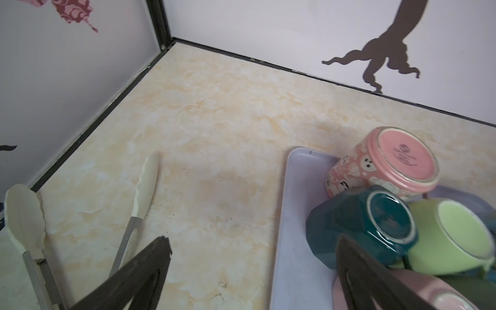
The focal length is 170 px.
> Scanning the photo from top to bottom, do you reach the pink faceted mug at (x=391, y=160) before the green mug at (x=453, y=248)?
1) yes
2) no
1
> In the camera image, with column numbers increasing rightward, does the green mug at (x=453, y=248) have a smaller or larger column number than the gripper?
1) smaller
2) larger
2
